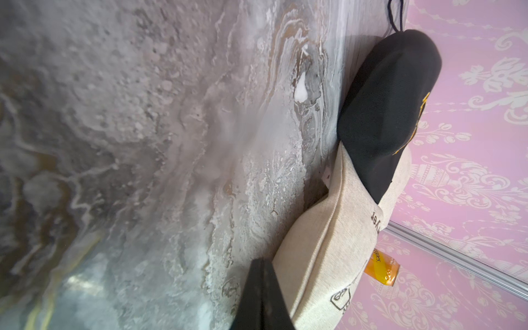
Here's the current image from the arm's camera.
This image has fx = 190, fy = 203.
What's the distance from the claw tips to the beige cloth pouch @ (327, 245)? Around 9.1 cm.
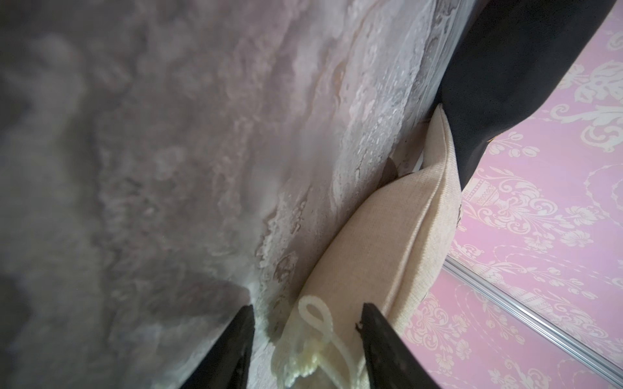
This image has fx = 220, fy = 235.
What's the distance from the claw tips to the beige cloth pouch @ (379, 264)? Around 4.6 cm.
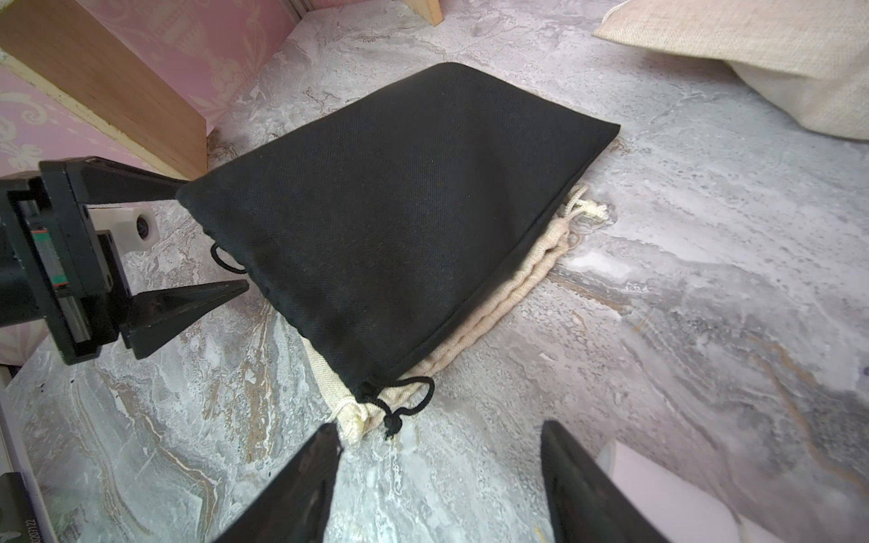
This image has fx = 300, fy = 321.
What's the distance from the claw tips to the larger beige bag @ (794, 46)? Around 25.5 cm.
